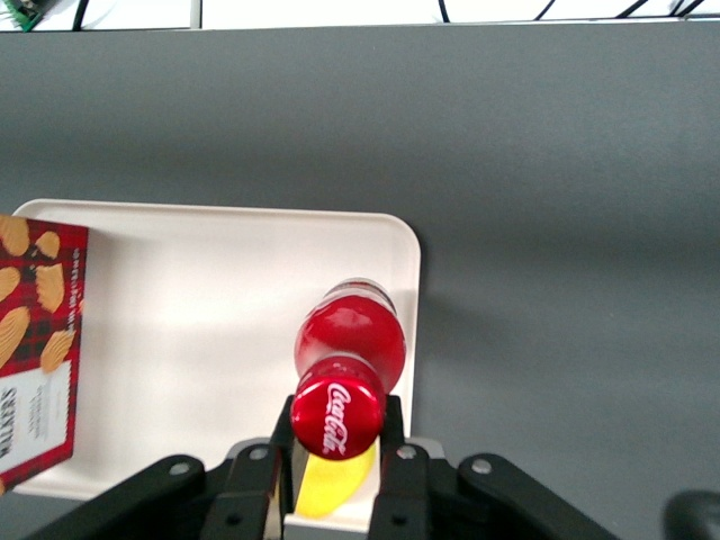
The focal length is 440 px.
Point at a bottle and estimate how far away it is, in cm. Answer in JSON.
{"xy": [351, 340], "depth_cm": 16.3}
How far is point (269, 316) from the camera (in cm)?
37.6
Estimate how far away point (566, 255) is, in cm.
35.8
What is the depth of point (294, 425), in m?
0.122
